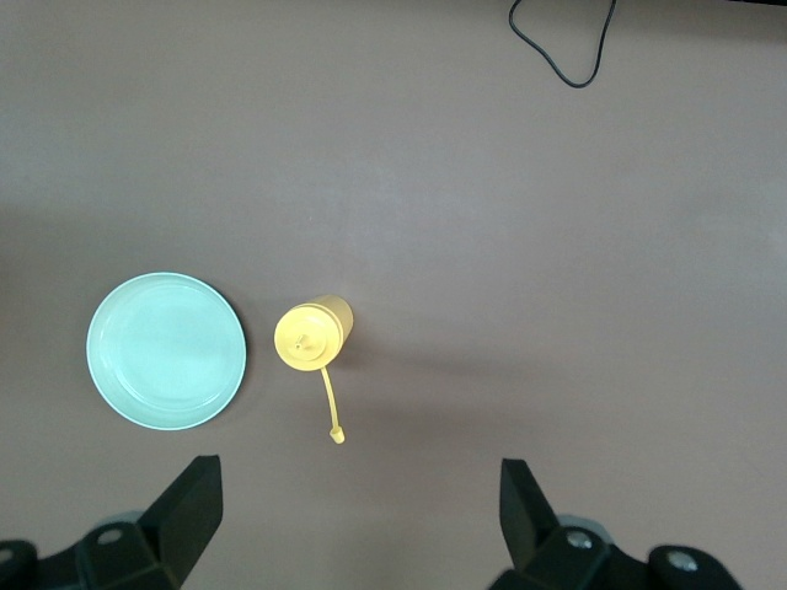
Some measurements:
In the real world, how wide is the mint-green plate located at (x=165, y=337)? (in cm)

Approx. 20 cm.

